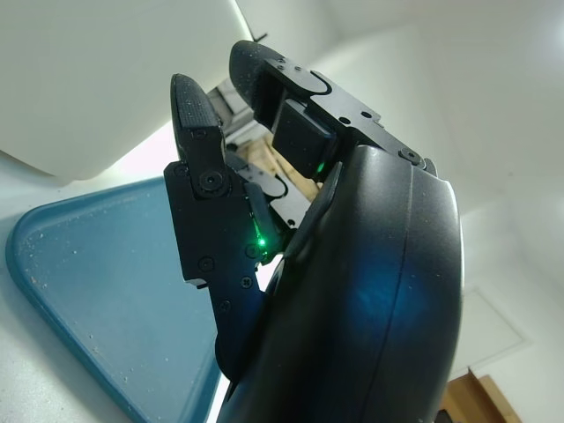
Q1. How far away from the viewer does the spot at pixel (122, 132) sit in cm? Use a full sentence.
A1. In this image, the depth of the spot at pixel (122, 132) is roughly 18.7 cm.

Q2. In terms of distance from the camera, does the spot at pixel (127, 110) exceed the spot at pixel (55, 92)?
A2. Yes.

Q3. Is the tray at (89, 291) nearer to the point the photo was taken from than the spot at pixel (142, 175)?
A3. Yes.

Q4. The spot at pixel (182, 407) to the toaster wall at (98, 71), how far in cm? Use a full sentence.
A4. Measured point to point, the spot at pixel (182, 407) and the toaster wall at (98, 71) are 22.4 cm apart.

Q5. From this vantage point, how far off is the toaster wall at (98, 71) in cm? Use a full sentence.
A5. The toaster wall at (98, 71) sits 15.1 cm from the camera.

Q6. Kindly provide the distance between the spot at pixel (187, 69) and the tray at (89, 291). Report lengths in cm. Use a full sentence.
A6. The segment joining the spot at pixel (187, 69) and the tray at (89, 291) has a length of 15.6 cm.

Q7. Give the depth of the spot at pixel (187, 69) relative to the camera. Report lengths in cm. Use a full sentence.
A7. In this image, the depth of the spot at pixel (187, 69) is roughly 16.9 cm.

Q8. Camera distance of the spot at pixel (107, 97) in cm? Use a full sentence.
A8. In camera coordinates, the spot at pixel (107, 97) has a depth of 16.4 cm.

